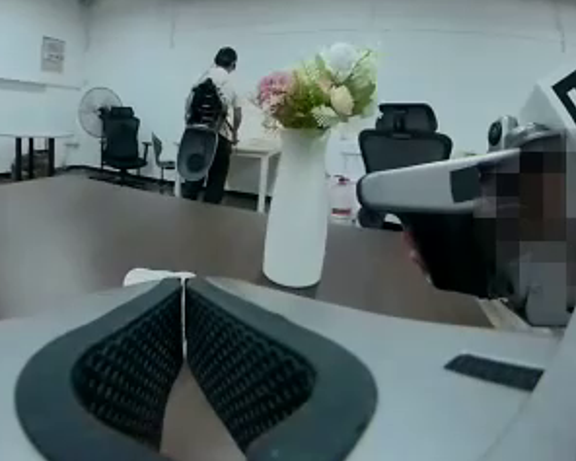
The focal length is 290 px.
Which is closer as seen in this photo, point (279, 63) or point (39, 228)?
point (39, 228)

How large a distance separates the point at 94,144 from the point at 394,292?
14.820 ft

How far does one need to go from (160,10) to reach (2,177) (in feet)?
10.724

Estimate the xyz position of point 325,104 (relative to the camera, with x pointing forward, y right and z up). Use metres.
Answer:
(0.356, 0.054, 0.152)

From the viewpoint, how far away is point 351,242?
0.670 metres

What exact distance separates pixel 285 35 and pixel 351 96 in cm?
332.9

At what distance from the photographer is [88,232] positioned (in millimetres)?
506

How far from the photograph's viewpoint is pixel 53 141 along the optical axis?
244.5 centimetres

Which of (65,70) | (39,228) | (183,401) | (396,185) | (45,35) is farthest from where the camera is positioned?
(65,70)

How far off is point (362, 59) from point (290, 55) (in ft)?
10.621

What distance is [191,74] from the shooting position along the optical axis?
3.245 metres

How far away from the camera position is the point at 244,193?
3.672 m

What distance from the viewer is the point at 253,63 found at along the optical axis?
3.139m

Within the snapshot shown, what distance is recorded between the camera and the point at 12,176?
270.2 cm

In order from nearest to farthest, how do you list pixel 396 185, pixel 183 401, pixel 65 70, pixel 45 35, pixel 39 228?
pixel 396 185, pixel 183 401, pixel 39 228, pixel 45 35, pixel 65 70

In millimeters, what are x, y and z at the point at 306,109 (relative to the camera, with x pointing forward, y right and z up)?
(358, 29, 146)

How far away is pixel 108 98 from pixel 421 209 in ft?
13.858

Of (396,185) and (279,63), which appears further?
(279,63)

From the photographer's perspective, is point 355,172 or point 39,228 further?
point 355,172

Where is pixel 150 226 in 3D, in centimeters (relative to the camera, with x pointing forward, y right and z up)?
(59.4, -28.6, -0.3)

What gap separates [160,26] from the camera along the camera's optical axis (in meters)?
3.059

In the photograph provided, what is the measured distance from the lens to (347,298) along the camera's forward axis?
45.5cm

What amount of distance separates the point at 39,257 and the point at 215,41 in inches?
143.44
